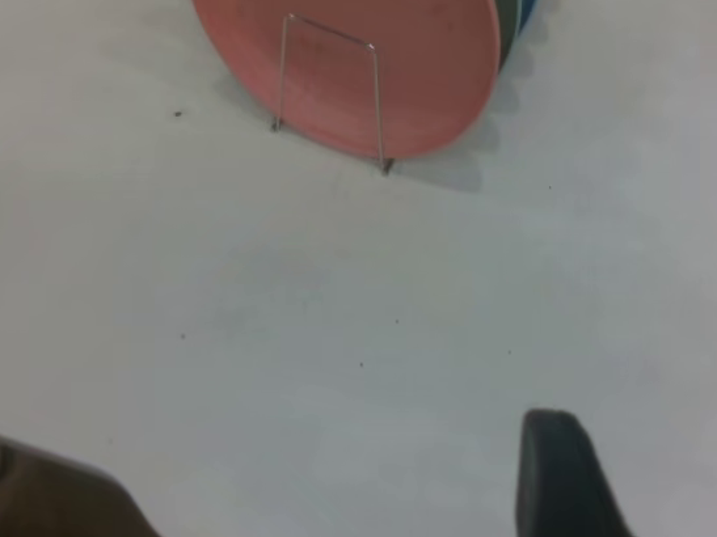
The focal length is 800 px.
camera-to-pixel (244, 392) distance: 18 inches.
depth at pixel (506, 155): 21 inches.
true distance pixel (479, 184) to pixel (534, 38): 6 inches.
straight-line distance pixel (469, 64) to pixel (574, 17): 8 inches.
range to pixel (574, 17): 24 inches.
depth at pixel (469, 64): 18 inches.
